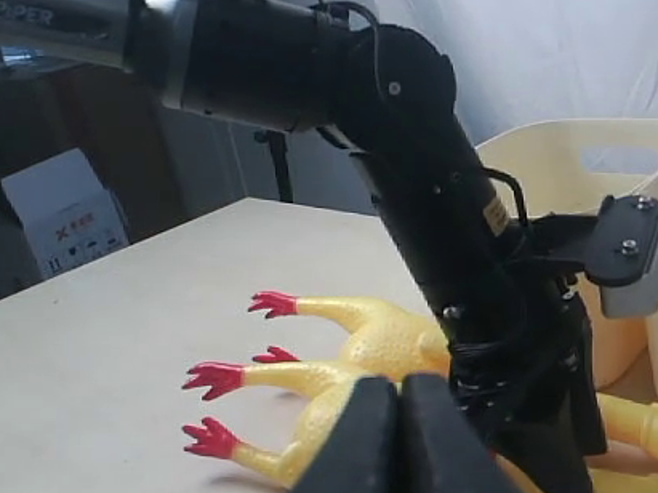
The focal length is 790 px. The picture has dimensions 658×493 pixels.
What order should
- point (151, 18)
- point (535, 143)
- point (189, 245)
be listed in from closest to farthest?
point (151, 18)
point (535, 143)
point (189, 245)

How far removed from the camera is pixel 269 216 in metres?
1.08

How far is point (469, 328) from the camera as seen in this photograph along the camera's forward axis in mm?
365

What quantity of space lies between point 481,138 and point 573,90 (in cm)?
18.6

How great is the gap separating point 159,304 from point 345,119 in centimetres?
56.7

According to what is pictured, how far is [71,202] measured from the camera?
1.95 meters

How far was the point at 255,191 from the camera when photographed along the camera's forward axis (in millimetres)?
2010

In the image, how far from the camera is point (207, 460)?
0.58 metres

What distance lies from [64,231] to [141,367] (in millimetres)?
1295

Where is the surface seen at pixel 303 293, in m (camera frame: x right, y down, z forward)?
(-0.026, 0.048, 0.814)

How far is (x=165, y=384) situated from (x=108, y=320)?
0.619ft

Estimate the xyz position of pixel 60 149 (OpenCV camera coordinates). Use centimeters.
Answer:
(-67.9, -24.8, 208.0)

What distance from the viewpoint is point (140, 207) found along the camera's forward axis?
2.23 meters

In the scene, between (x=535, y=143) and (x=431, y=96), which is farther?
(x=535, y=143)

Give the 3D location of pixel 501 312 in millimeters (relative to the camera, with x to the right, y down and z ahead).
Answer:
(79, 31, 357)

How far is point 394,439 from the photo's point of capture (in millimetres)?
96

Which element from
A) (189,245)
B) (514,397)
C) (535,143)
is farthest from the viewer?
(189,245)

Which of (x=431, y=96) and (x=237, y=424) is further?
(x=237, y=424)

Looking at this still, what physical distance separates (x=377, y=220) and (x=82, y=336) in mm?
362

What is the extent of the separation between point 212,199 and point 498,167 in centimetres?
156.9

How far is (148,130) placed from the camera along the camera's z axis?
222.2cm

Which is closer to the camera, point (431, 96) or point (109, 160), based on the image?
point (431, 96)

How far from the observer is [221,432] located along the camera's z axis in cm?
56.0
